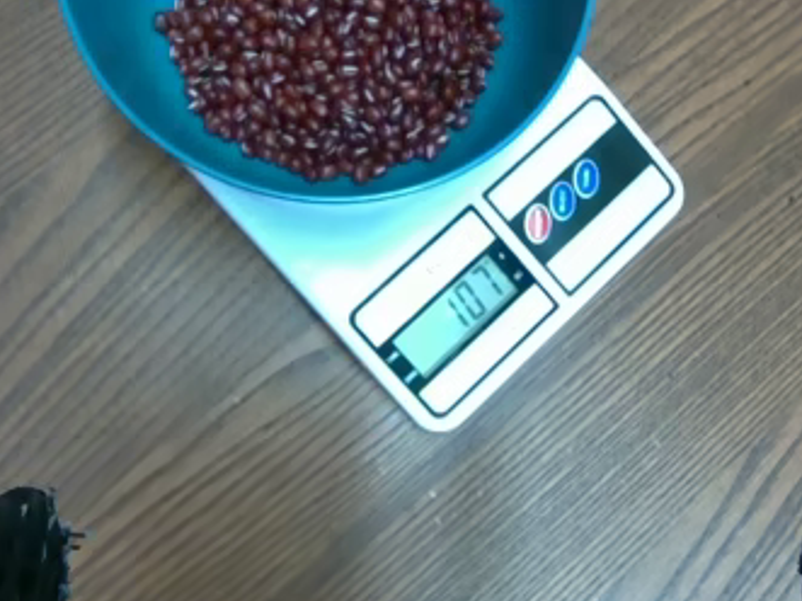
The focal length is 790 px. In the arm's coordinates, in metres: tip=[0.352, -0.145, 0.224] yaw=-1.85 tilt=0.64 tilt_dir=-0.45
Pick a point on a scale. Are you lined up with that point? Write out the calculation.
Scale: pixel (507, 275)
Spot straight below the gripper: (376, 436)
Gap right in the image ~ 0.051 m
Gap up in the image ~ 0.066 m
Image right, in the arm's axes = (cos(yaw), sin(yaw)) = (cos(-1.85), sin(-1.85)) = (-0.276, -0.961)
Image up, in the arm's axes = (-sin(yaw), cos(yaw)) = (0.961, -0.276)
Move = gap right * image right + gap up * image up = 0.051 * (-0.276, -0.961) + 0.066 * (0.961, -0.276) = (0.049, -0.067) m
Target = tip + move = (0.352, -0.145) + (0.049, -0.067) = (0.401, -0.212) m
Distance to move = sqrt(0.049**2 + (-0.067)**2) = 0.083 m
Lined up (within 0.02 m)? 0.083 >= 0.02, so no
